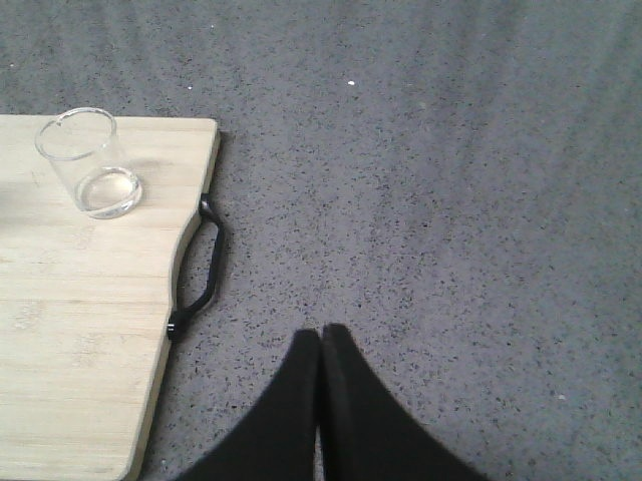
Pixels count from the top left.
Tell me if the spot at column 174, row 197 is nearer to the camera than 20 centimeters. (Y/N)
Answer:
N.
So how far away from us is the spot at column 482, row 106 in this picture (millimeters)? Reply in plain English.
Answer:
The spot at column 482, row 106 sits 448 millimeters from the camera.
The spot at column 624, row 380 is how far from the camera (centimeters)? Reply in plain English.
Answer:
The spot at column 624, row 380 is at a depth of 28.9 centimeters.
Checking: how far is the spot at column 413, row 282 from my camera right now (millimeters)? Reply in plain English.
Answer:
The camera sees the spot at column 413, row 282 at a depth of 331 millimeters.
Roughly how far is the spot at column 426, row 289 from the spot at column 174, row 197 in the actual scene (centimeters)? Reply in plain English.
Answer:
The segment joining the spot at column 426, row 289 and the spot at column 174, row 197 has a length of 18.9 centimeters.
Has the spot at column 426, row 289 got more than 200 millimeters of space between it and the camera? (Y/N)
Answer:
Y.
